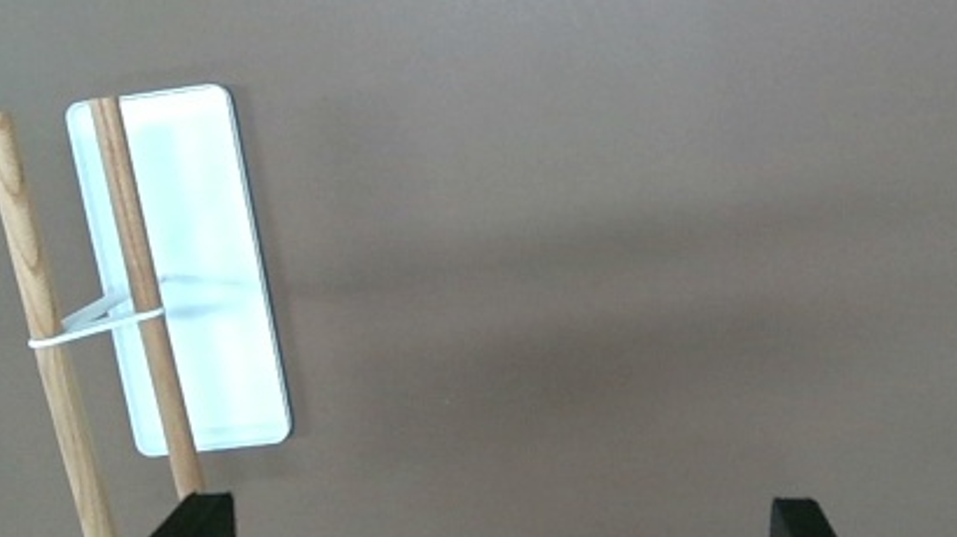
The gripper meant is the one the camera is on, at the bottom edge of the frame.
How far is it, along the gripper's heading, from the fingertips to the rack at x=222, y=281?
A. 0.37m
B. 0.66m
A. 0.37m
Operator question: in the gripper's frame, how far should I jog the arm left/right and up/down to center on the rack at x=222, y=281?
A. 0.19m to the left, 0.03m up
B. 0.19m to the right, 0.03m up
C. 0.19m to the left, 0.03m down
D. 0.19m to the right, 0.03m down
C. 0.19m to the left, 0.03m down
